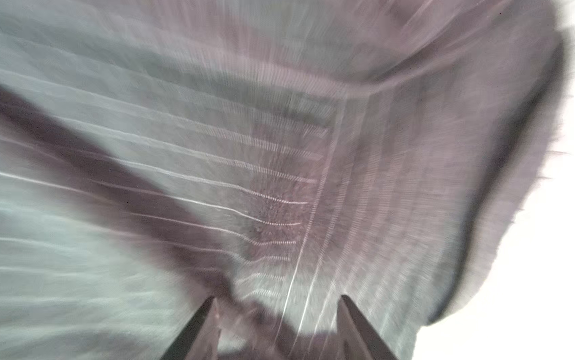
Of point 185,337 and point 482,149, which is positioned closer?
point 185,337

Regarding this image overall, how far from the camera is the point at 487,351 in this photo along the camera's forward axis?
0.627 feet

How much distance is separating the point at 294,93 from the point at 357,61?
37 millimetres

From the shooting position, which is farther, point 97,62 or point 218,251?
point 218,251

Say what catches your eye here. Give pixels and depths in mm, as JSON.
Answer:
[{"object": "cloth", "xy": [168, 159], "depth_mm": 111}]

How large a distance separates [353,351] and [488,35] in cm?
16.8

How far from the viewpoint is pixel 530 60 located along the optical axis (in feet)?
0.468

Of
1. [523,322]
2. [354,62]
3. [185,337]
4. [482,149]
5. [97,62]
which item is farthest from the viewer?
[523,322]

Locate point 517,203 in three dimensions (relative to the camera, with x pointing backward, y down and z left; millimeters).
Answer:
(-165, 15, -160)

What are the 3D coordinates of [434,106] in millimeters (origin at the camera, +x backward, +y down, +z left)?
(-136, -40, -85)

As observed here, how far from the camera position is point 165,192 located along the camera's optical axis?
0.114m

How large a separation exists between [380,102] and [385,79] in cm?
1.2

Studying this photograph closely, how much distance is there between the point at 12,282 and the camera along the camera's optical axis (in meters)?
0.101

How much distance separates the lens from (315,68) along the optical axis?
0.385 ft

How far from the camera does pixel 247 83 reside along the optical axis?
112 millimetres

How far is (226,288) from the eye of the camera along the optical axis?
13.3 centimetres

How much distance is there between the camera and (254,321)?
14.1cm

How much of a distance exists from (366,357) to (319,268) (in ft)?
0.256
